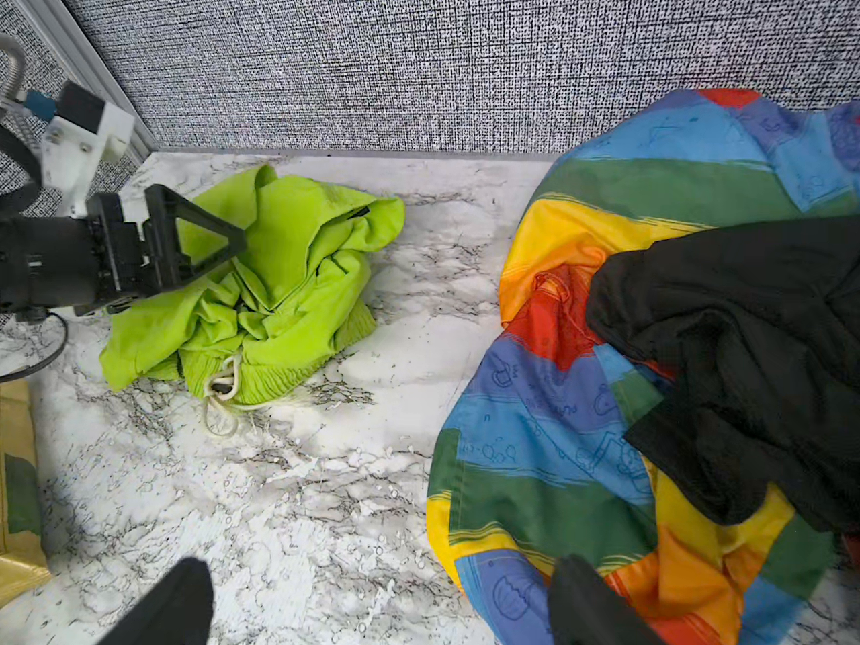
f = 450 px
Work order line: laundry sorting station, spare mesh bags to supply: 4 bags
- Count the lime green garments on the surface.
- One.
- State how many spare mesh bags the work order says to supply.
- 4 bags
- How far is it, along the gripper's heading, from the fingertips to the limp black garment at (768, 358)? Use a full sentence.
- In the gripper's forward direction, the gap from the tips to the limp black garment at (768, 358) measures 15.5 centimetres.
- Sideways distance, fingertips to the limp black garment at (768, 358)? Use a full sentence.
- The left/right displacement of the limp black garment at (768, 358) relative to the tool tip is 22.0 centimetres to the right.
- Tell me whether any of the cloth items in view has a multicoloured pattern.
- Yes, one does.
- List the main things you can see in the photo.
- A bright green garment with a drawstring, a rainbow-striped cloth, a black garment, a robot gripper, and part of a yellowish package on a marbled surface.
